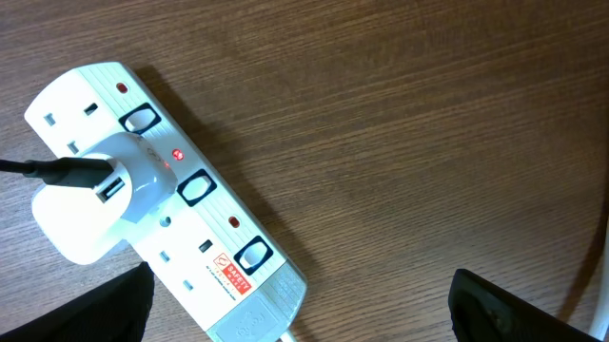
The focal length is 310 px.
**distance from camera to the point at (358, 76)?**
8.4 in

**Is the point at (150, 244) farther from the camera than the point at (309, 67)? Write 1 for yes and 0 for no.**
0

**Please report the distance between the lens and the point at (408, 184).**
8.3 in

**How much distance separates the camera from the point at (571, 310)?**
8.3 in

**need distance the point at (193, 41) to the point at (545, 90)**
9.7 in

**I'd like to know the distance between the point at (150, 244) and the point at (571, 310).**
11.2 in

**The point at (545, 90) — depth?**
8.4 in

